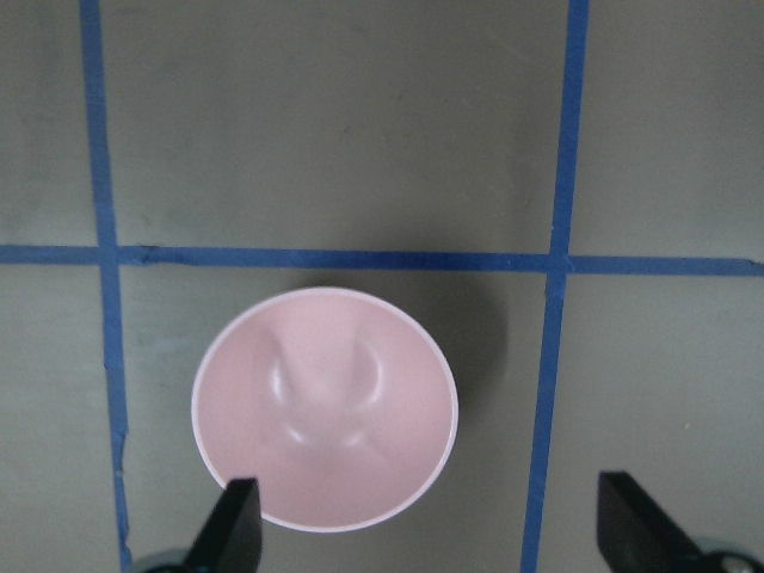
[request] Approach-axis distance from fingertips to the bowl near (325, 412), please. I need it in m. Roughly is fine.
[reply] 0.14m
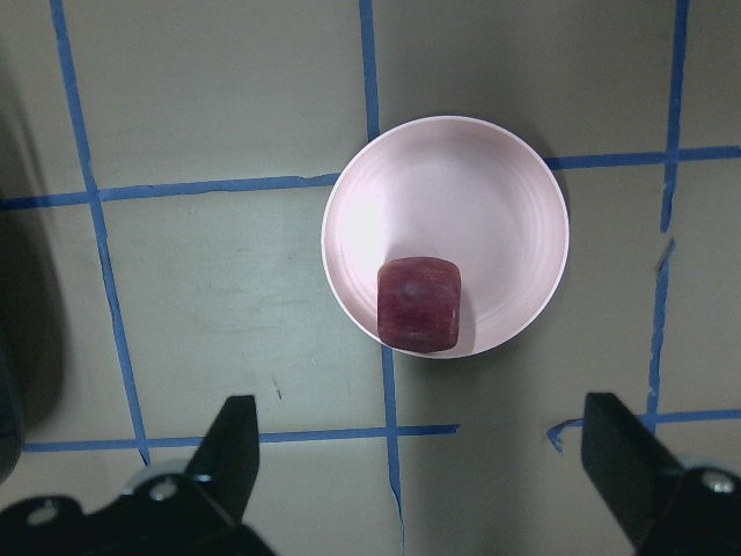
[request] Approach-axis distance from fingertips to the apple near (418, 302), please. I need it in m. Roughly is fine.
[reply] 0.23m
